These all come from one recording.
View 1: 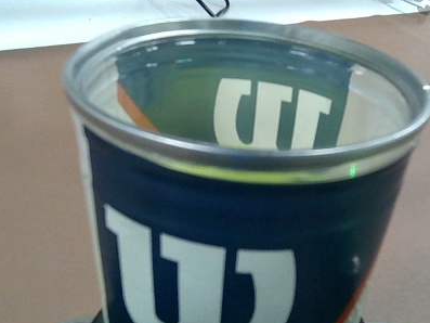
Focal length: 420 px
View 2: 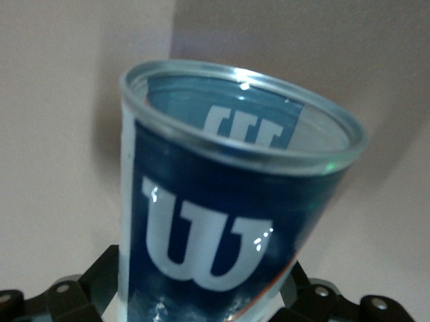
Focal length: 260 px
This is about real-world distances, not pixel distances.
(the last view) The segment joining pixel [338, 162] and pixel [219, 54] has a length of 73 millimetres.
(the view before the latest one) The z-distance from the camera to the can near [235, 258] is 78 millimetres.
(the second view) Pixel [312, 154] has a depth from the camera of 117 millimetres.
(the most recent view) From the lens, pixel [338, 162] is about 122 millimetres away.
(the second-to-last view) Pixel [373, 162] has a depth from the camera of 75 millimetres.
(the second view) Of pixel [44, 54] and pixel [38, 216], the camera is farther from pixel [38, 216].
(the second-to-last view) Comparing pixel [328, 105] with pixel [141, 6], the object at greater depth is pixel [141, 6].
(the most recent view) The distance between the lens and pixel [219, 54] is 108 millimetres.
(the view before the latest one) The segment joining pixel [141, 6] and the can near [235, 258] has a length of 637 millimetres.
